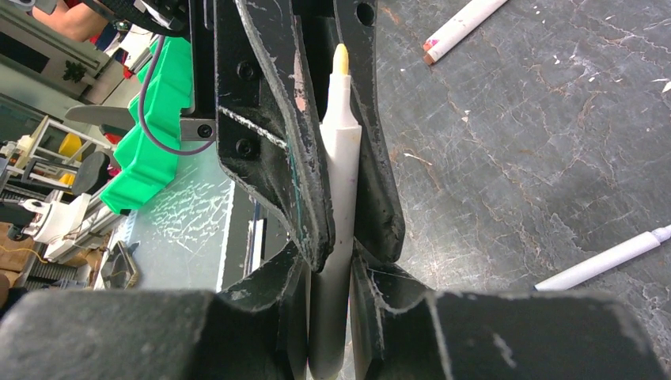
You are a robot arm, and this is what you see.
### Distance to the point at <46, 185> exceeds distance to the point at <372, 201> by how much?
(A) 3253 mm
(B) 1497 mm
(A)

